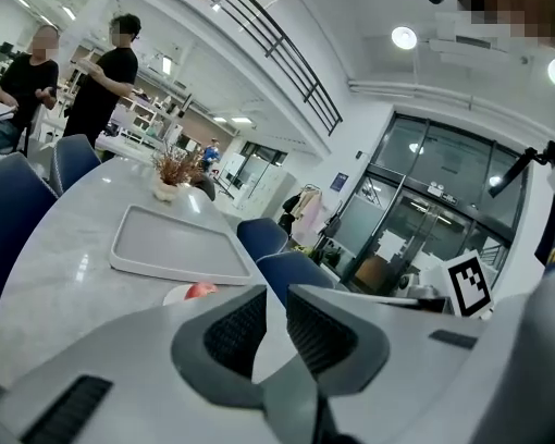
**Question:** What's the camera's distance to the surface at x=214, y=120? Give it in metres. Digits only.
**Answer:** 4.6

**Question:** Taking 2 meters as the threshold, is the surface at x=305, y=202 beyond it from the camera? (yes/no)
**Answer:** yes

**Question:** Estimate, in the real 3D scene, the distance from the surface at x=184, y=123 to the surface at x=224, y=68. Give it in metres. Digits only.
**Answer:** 2.7

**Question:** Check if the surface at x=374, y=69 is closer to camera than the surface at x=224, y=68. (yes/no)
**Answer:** no

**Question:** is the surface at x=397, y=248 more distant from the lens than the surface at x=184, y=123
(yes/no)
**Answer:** no

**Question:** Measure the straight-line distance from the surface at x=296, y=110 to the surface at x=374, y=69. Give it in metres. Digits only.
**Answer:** 2.7

